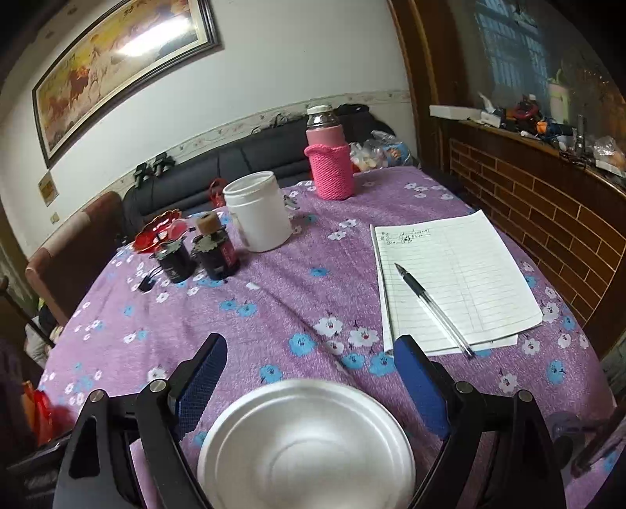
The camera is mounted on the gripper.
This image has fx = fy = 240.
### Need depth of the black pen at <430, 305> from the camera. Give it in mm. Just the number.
211

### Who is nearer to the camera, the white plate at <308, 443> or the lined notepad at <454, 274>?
white plate

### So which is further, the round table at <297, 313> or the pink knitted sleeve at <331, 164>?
pink knitted sleeve

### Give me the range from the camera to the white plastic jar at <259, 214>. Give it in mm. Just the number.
333

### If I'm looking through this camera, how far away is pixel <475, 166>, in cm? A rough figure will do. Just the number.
79

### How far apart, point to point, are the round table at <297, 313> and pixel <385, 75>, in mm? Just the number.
1740

